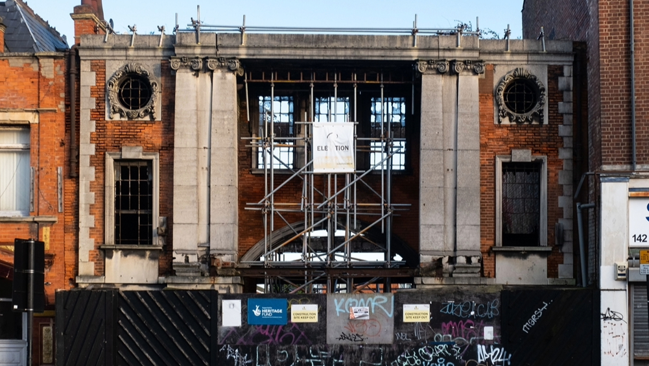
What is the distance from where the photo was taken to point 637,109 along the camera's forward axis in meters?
20.3

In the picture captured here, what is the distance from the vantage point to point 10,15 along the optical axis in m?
25.3

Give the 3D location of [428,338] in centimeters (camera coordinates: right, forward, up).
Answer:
(226, 1970, -335)

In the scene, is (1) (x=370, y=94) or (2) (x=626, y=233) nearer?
(2) (x=626, y=233)

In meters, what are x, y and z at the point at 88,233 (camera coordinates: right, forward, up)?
(-5.58, 21.64, -1.19)

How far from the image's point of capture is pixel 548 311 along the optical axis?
19574 mm

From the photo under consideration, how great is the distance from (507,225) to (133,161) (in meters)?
9.14

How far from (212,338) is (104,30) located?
10430mm

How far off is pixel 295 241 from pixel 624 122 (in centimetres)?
957

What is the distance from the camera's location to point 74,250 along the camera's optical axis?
71.4ft

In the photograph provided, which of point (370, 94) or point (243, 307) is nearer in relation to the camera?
point (243, 307)

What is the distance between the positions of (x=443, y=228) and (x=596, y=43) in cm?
549

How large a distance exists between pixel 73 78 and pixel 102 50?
95cm

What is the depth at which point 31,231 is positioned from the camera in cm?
2167

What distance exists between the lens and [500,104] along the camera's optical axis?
860 inches

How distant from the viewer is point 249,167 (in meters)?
23.3

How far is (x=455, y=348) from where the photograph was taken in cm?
1964

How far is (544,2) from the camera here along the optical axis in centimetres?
2764

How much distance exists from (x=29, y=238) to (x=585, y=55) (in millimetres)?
13796

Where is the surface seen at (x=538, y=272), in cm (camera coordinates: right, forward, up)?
(504, 2149, -210)
